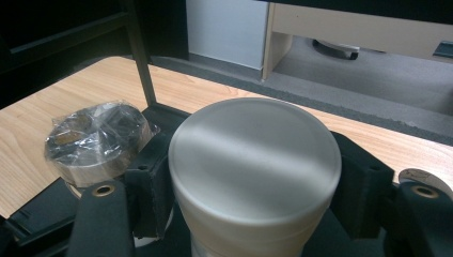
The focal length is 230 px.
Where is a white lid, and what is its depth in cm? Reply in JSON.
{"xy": [255, 159], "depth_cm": 7.6}
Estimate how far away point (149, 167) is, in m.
0.07
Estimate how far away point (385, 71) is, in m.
1.80
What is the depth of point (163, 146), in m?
0.09
